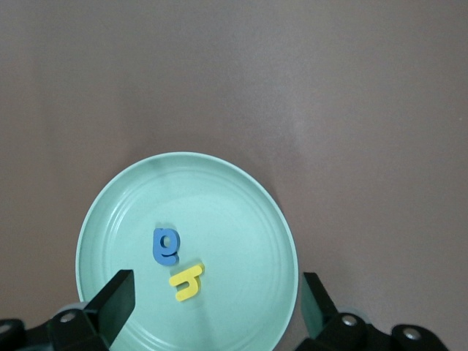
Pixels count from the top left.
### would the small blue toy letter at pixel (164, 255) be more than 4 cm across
nope

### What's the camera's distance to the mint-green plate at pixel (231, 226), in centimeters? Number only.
25.8

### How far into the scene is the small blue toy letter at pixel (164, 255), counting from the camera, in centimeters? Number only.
26.1

